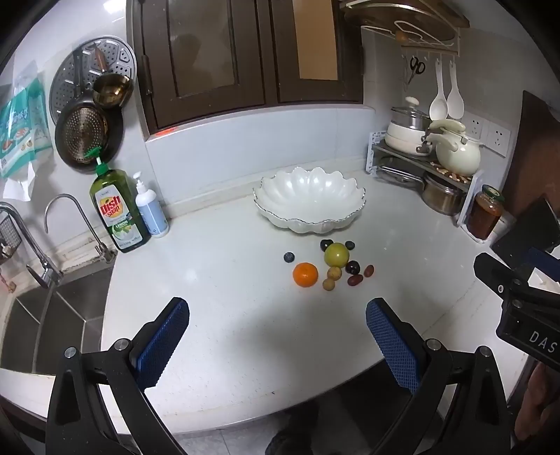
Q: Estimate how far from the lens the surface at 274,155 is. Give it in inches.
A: approx. 25.0 inches
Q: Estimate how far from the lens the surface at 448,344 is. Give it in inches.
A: approx. 9.8 inches
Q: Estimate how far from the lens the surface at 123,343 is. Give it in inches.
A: approx. 2.4 inches
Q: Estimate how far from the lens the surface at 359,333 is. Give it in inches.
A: approx. 12.0 inches
